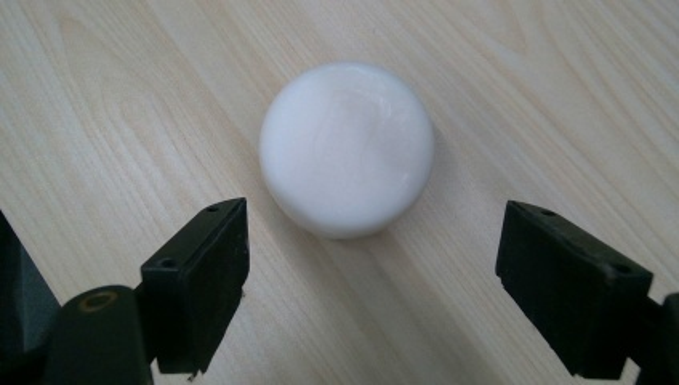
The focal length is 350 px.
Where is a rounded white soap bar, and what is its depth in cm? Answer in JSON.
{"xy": [348, 137], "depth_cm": 12.3}
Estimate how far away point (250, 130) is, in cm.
16.1
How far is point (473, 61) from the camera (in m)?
0.17
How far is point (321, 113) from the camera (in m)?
0.12
